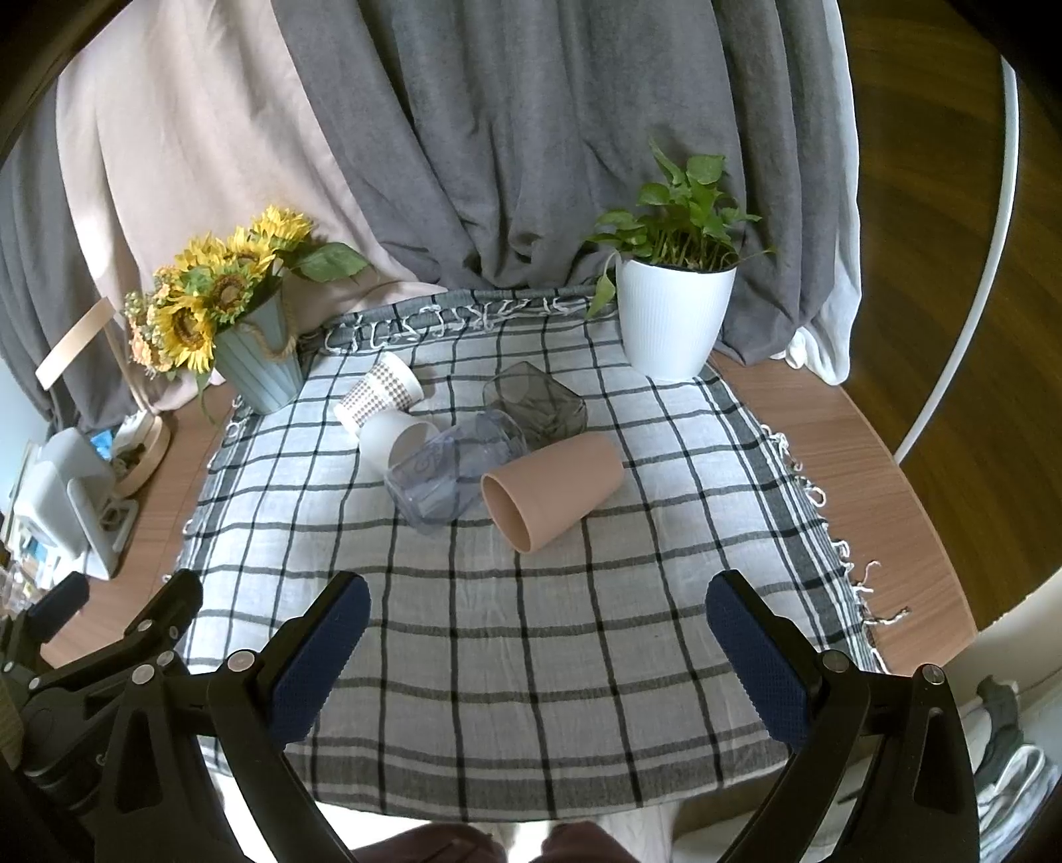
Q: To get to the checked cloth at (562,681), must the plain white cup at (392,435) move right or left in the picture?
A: right
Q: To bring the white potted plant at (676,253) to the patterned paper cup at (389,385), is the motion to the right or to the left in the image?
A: left
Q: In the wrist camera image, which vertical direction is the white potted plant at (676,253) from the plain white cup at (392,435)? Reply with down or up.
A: up
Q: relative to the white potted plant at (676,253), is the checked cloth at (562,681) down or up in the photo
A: down
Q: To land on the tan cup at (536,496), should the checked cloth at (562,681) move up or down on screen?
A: up
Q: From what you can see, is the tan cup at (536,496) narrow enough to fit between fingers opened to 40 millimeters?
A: no
